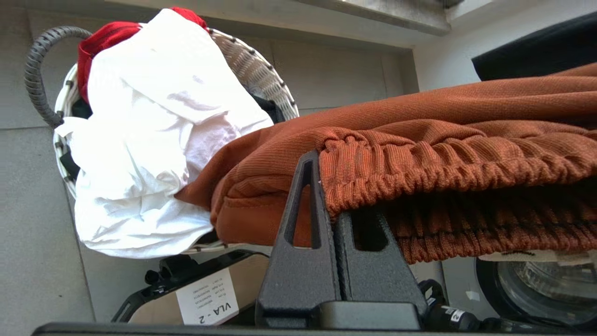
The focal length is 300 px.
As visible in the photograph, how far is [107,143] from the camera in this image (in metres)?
0.39

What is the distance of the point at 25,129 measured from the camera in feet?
2.05

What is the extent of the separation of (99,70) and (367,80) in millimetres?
1149

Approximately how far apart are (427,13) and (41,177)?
1.30 meters

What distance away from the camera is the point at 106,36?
1.314 feet

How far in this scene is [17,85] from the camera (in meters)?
0.62

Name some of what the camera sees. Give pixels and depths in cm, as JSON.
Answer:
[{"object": "laundry basket", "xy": [261, 69], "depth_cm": 60.7}]

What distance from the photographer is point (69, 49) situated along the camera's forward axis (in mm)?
679

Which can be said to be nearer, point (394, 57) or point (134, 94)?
point (134, 94)

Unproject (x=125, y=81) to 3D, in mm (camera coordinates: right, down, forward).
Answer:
(-218, -113, 378)

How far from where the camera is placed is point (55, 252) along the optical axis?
25.17 inches

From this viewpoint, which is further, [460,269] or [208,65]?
[460,269]

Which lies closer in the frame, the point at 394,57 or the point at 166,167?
the point at 166,167

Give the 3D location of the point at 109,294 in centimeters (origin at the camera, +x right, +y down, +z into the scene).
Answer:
(-43.5, 28.2, 68.9)

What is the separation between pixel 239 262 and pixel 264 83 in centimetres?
37.5

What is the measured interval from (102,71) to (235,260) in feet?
1.37

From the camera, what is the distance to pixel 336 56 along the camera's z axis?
4.058 feet

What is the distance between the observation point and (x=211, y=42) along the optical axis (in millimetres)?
436
